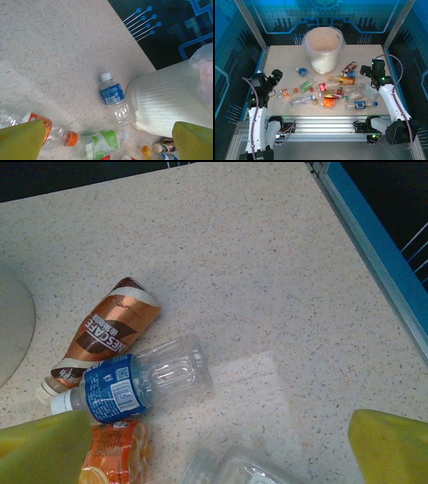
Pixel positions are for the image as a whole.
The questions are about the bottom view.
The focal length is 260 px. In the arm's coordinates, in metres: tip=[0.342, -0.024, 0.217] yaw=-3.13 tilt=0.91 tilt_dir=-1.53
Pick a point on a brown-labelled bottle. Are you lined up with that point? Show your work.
Brown-labelled bottle: pixel (107, 330)
Going straight down, the gripper lands at: (225, 443)
Offset right in the picture ≈ -0.123 m
Offset up in the picture ≈ 0.107 m
Picture right, in the arm's axes = (cos(yaw), sin(yaw)) = (cos(-3.13), sin(-3.13)) = (-1.000, -0.012)
Picture up, in the arm's axes = (-sin(yaw), cos(yaw)) = (0.012, -1.000)
Move = offset right × picture right + offset up × picture up = -0.123 × (-1.000, -0.012) + 0.107 × (0.012, -1.000) = (0.124, -0.106) m
Goal = tip + move = (0.342, -0.024) + (0.124, -0.106) = (0.466, -0.130) m
Distance to move = √(0.124² + (-0.106)²) = 0.163 m
Lined up (within 0.02 m)? 0.163 ≥ 0.02, so no
